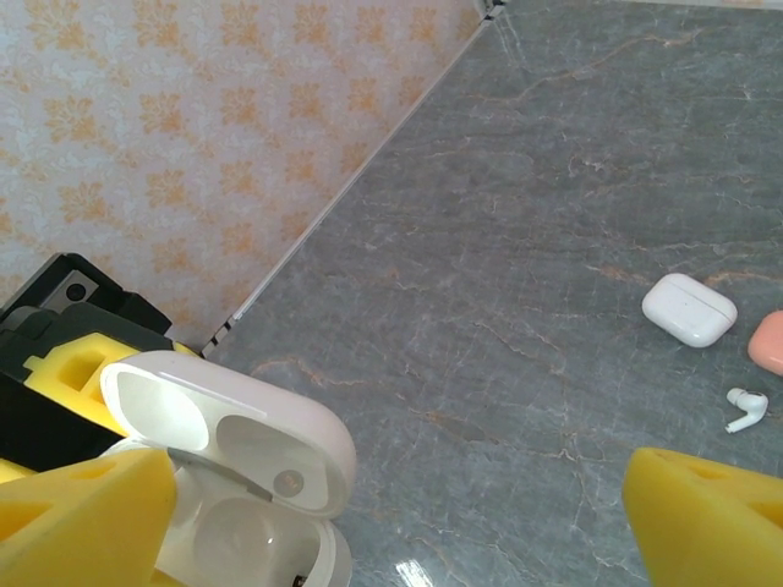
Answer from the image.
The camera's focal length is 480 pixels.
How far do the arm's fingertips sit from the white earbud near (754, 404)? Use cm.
approx 33.2 centimetres
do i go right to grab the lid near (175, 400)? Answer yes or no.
No.
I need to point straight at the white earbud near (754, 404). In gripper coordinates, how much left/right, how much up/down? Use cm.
Move 24.0 centimetres to the right and 13.6 centimetres down.
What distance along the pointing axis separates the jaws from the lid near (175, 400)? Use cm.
The lid near (175, 400): 0.7 centimetres.
